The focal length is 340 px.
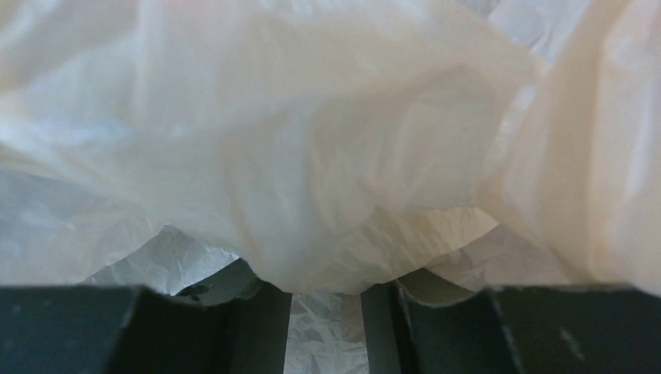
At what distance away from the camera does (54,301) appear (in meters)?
0.03

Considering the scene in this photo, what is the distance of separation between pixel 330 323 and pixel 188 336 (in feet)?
0.31

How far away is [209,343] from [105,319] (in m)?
0.02

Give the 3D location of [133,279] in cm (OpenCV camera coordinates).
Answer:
(-7.8, 3.7, 13.4)

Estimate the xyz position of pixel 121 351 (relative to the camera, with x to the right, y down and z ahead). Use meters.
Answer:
(-0.019, 0.015, 0.030)

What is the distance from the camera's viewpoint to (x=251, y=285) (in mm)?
77

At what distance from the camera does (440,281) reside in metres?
0.08

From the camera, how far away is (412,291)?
0.237 ft

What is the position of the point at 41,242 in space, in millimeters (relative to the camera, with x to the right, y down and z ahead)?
(-112, 21, 130)

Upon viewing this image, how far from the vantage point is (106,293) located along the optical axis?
1.32 inches

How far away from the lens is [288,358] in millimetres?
130

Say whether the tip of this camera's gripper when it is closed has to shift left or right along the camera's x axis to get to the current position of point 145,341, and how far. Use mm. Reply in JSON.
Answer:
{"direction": "left", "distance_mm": 17}

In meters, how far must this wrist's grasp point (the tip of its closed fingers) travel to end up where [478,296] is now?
0.12

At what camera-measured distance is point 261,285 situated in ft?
0.25

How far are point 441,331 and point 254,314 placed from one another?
3.5 cm

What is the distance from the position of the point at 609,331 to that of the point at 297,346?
0.12 metres

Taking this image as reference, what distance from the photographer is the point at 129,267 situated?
0.14m

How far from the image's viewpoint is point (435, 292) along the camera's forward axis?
0.235 feet

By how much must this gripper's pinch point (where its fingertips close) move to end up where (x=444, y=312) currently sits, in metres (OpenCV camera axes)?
(0.016, -0.001, -0.107)

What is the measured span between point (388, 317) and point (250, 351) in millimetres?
27
